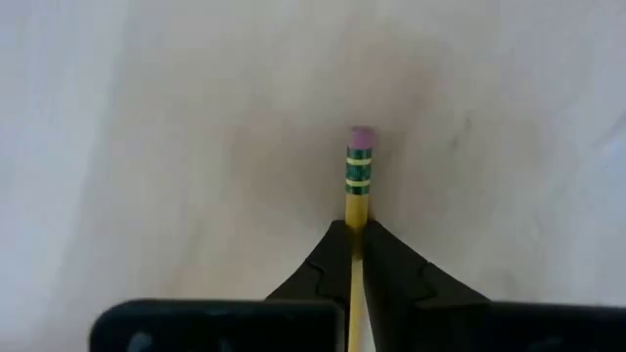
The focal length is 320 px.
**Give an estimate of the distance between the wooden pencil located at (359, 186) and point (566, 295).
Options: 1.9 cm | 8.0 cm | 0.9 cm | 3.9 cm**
8.0 cm

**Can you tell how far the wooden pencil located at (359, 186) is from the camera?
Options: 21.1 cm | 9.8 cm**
9.8 cm

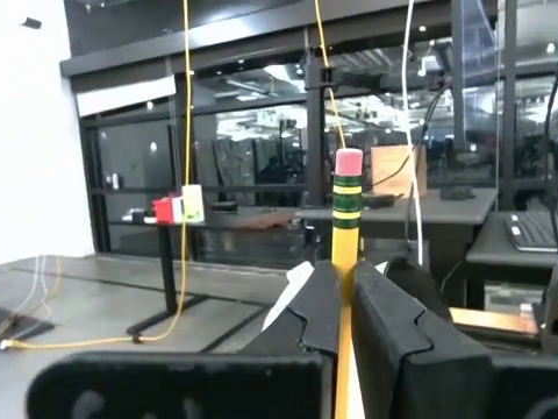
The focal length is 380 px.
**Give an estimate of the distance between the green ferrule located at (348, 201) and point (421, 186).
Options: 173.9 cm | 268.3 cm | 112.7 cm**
112.7 cm

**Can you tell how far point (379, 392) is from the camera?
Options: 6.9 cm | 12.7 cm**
6.9 cm

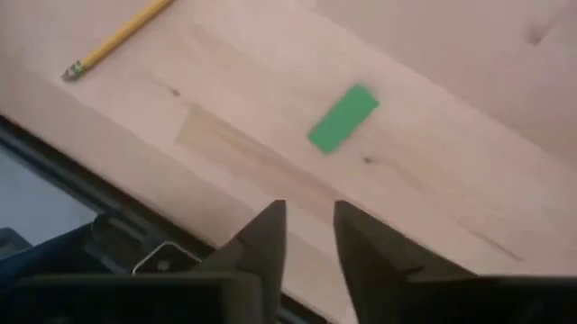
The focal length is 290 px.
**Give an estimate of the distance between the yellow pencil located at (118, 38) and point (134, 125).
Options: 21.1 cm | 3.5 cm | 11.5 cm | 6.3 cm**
6.3 cm

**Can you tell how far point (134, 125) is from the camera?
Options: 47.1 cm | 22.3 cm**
22.3 cm

